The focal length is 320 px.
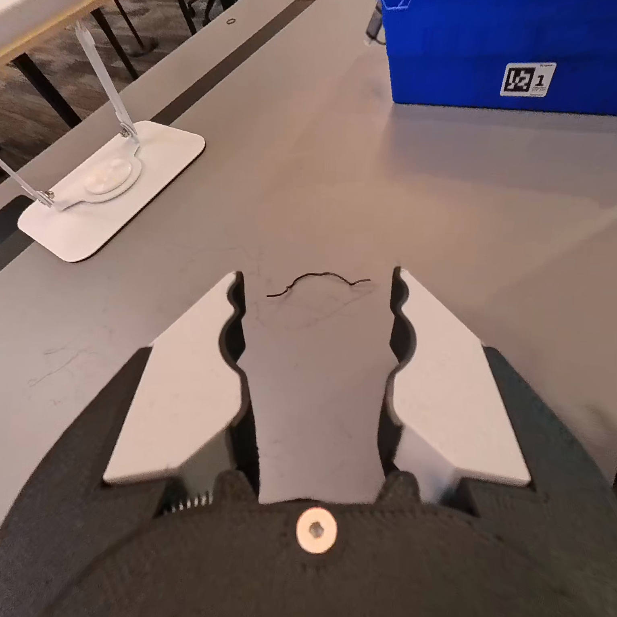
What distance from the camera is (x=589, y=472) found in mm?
59

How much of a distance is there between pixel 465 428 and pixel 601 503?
23 mm

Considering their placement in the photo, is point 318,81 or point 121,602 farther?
point 318,81

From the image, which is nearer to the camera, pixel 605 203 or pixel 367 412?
pixel 367 412

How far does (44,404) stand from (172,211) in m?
0.22

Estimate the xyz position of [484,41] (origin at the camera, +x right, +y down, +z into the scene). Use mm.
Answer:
(159, -241, 285)

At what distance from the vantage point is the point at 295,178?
354mm

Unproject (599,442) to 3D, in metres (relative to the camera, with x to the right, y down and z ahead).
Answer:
(0.167, 0.077, 0.182)

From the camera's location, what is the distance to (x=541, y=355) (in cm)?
21.1

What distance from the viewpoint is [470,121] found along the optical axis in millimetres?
335

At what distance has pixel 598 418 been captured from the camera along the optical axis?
187mm

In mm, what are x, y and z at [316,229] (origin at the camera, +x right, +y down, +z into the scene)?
(8, -76, 310)

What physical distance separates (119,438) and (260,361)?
189mm

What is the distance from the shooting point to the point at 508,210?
272mm

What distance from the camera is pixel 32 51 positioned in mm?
3166

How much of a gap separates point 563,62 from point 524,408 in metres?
0.36

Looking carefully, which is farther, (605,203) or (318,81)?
(318,81)

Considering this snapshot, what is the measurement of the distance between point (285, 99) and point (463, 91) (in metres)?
0.23

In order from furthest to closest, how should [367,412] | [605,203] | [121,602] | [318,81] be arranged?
[318,81] > [605,203] > [367,412] > [121,602]

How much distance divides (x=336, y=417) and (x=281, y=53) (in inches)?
21.99

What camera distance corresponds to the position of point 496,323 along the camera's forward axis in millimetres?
228

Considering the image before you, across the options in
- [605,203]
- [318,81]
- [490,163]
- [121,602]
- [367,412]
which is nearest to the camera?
[121,602]

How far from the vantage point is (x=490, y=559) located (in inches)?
1.79
